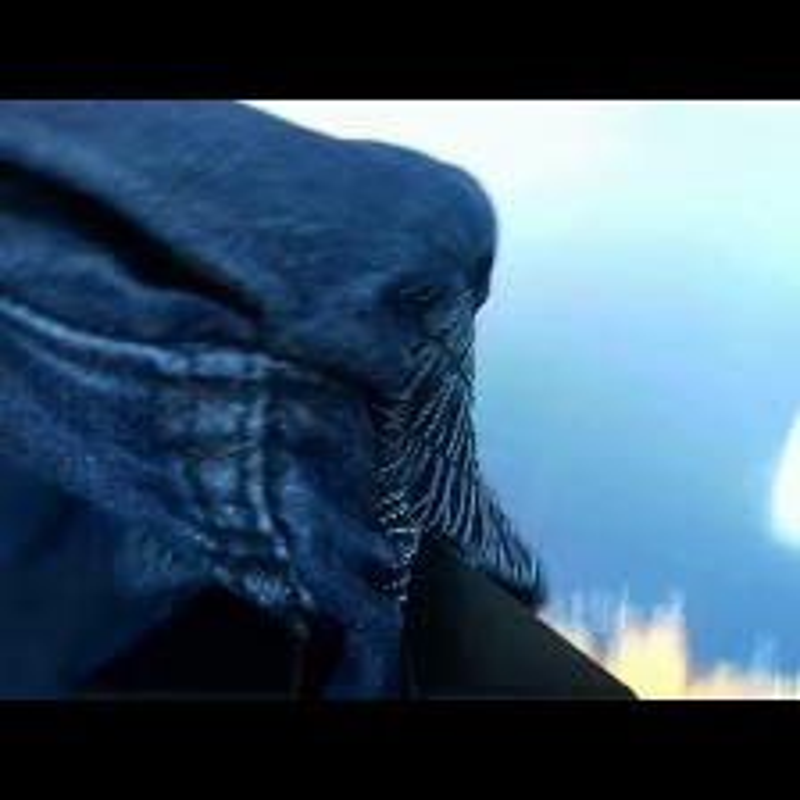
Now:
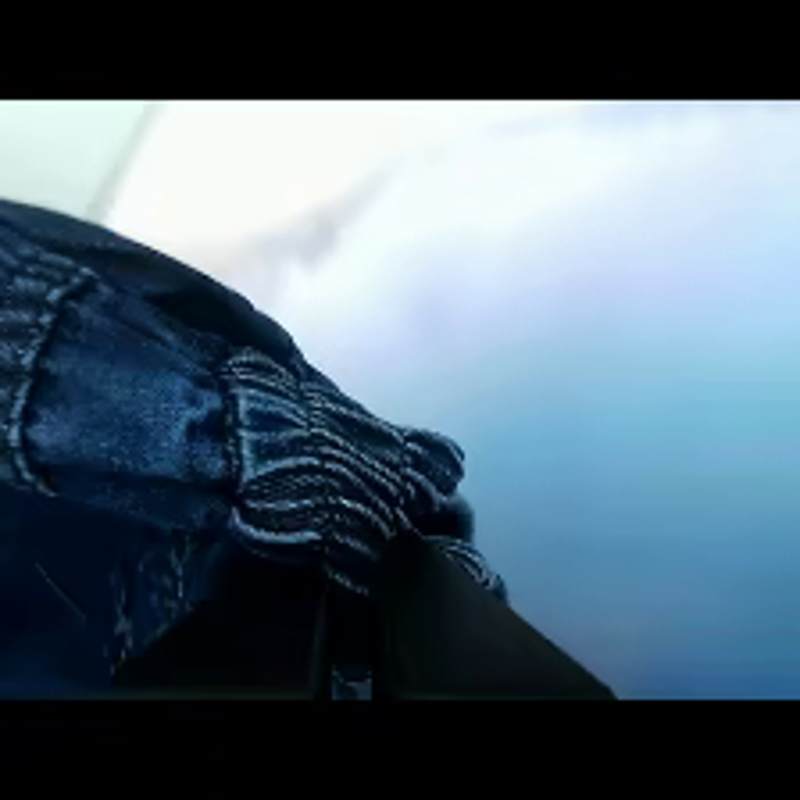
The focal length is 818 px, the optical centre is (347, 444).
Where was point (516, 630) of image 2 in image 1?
on the gripper
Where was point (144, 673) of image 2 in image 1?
on the gripper
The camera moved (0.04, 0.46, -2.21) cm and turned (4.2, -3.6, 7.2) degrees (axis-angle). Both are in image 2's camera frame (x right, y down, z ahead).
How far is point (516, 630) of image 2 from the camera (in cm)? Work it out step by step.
Match in image 1: it moves with the camera, so can't triangulate
Estimated depth ≈ 10.8 cm
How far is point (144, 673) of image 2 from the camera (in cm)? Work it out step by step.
Match in image 1: it moves with the camera, so can't triangulate
Estimated depth ≈ 9.7 cm
